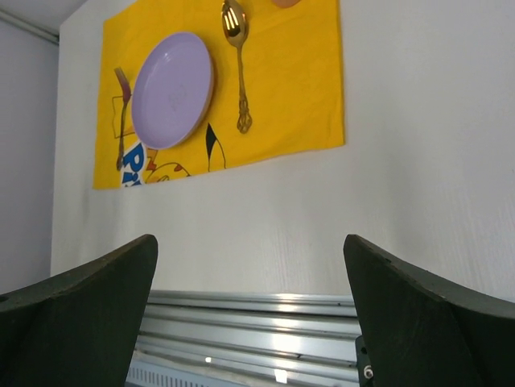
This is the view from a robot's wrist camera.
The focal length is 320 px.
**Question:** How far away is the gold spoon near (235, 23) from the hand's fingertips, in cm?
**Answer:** 41.2 cm

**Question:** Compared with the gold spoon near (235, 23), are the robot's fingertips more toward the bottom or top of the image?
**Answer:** bottom

